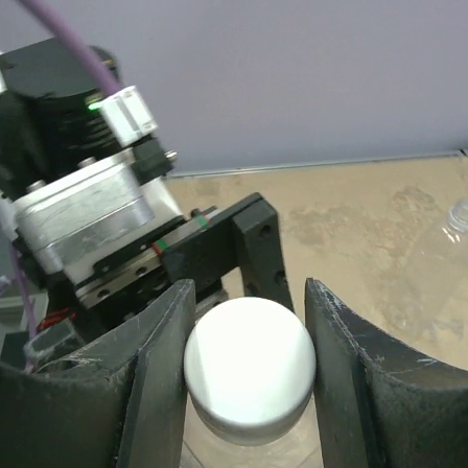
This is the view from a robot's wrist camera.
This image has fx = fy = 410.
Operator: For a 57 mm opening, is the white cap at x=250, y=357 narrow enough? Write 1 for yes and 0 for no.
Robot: 1
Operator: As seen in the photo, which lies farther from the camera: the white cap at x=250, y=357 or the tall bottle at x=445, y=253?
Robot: Looking at the white cap at x=250, y=357 and the tall bottle at x=445, y=253, the one further back is the tall bottle.
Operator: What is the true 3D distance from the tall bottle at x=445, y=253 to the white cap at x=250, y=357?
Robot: The real-world distance between the tall bottle at x=445, y=253 and the white cap at x=250, y=357 is approximately 38.1 cm.
